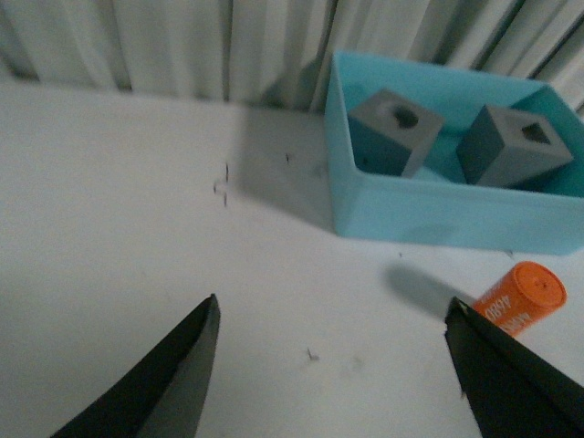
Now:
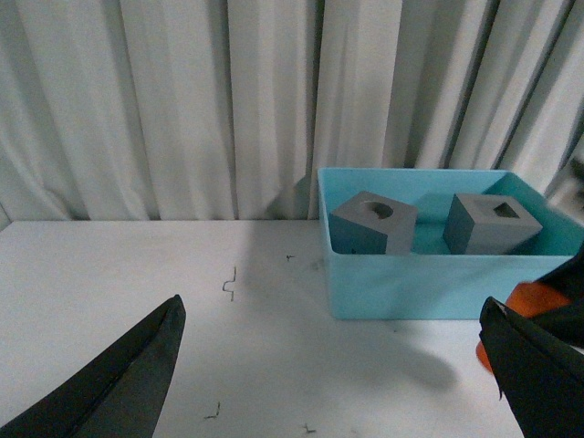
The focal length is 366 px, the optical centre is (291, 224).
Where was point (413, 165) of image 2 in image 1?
[445, 60]
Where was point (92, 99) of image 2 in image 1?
out of view
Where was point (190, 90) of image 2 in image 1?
out of view
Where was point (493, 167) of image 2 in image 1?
[530, 75]
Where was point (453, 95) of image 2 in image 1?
out of view
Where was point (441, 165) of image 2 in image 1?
[475, 63]
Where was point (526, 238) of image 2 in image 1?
[550, 168]
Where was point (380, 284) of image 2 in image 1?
[400, 208]
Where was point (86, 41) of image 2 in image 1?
out of view
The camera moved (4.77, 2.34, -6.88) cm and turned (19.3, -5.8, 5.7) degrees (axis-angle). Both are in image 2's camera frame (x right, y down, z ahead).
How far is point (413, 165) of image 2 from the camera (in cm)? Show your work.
Same point in image 1: (445, 60)
Lens distortion: small
Corrected for the turn = (445, 60) rotated by (-19.3, 5.8, -5.7) degrees = (463, 174)
Disparity in x = 463 - 413 = 50 px
Pixels from centre = 463 - 291 = 172 px
Depth = (focal length × move right - pixels from centre × move ahead) / disparity = (366 × 4.77 - 172 × (-6.88)) / 50 = (1745.82 - (-1183.36)) / 50 = 2929.18 / 50 = 58.6 cm
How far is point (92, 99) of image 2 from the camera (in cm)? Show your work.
Same point in image 1: out of view, so can't triangulate
Estimated depth ≈ 49.5 cm
